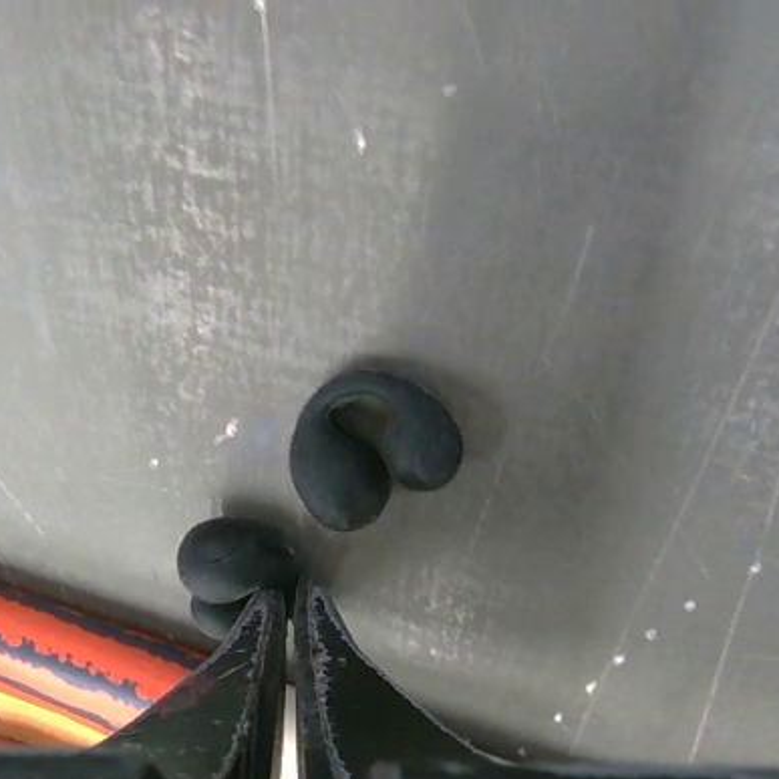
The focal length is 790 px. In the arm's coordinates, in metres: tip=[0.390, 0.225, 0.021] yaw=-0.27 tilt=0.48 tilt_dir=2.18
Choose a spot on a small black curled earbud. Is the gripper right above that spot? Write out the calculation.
Small black curled earbud: pixel (341, 472)
Spot straight below the gripper: (300, 583)
Offset right in the image ≈ 0.012 m
Offset up in the image ≈ 0.035 m
Image right, in the arm's axes = (cos(yaw), sin(yaw)) = (cos(-0.27), sin(-0.27)) = (0.964, -0.267)
Image up, in the arm's axes = (-sin(yaw), cos(yaw)) = (0.267, 0.964)
Move = offset right × image right + offset up × image up = 0.012 × (0.964, -0.267) + 0.035 × (0.267, 0.964) = (0.021, 0.031) m
Goal = tip + move = (0.390, 0.225) + (0.021, 0.031) = (0.411, 0.256) m
Length of the move = √(0.021² + 0.031²) = 0.037 m
Lined up (within 0.02 m)? 0.037 ≥ 0.02, so no
